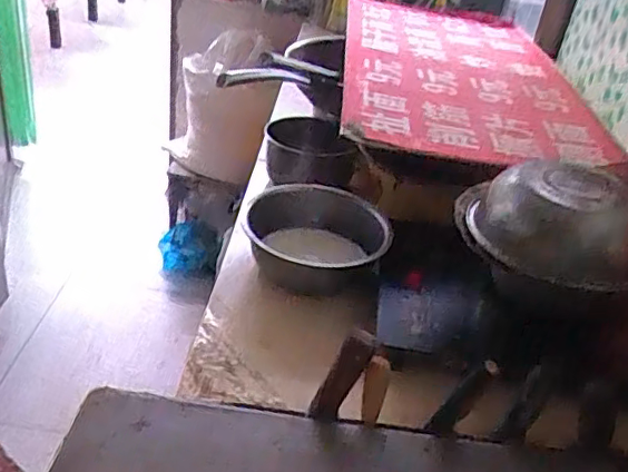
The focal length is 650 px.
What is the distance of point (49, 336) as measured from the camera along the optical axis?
220.9cm

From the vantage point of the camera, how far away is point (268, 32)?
2203mm

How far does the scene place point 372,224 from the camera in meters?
0.97

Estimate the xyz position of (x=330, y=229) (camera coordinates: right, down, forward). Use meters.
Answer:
(0.025, -0.009, 0.997)

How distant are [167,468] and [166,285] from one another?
5.494ft

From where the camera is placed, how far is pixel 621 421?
710 millimetres

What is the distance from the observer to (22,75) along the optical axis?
266.8 centimetres

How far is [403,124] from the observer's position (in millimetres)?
1030

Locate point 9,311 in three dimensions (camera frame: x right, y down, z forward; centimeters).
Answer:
(-102.4, 25.3, 217.9)

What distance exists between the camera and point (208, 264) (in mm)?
2145

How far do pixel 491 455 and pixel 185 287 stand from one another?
1.64 meters

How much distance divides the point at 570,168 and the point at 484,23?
87.1cm

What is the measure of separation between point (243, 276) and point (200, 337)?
0.13 meters

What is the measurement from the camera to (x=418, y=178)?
39.62 inches

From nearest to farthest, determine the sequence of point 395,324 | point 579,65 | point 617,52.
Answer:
point 395,324
point 617,52
point 579,65

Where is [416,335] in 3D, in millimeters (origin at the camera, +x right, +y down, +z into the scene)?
(123, 119, 771)

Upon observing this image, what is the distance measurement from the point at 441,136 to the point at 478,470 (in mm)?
551

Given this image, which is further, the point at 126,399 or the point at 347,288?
the point at 347,288

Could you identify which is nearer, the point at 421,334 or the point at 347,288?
the point at 421,334

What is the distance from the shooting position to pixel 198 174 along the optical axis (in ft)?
7.42

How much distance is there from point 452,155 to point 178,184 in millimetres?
1565

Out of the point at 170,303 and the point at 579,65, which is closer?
the point at 579,65

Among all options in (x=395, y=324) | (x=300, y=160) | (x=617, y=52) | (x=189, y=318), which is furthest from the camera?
(x=189, y=318)
